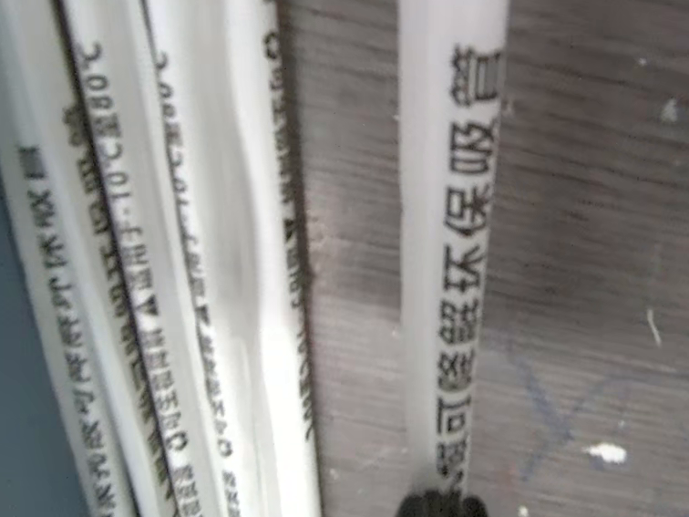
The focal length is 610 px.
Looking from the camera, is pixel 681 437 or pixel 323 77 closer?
pixel 323 77

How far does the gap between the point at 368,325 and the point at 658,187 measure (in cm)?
5.8

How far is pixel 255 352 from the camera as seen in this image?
0.398ft

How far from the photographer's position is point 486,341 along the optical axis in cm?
11.8

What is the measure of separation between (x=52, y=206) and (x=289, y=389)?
5.0cm

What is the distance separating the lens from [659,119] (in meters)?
0.091

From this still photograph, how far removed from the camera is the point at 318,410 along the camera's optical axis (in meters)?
0.132

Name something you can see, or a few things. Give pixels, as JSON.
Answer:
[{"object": "loose straw", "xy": [459, 5]}]

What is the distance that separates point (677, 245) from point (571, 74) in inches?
1.41

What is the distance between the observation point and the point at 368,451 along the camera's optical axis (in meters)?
0.135

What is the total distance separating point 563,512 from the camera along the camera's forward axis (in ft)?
0.441

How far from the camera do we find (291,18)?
95 millimetres

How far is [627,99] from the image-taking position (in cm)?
9.0

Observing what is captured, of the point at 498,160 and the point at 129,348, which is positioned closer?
the point at 498,160

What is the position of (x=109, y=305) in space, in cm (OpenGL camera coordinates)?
(-4.0, -0.7, -12.2)

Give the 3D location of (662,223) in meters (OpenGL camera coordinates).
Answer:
(0.056, 0.005, -0.099)

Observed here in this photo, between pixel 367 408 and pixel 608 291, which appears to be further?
pixel 367 408
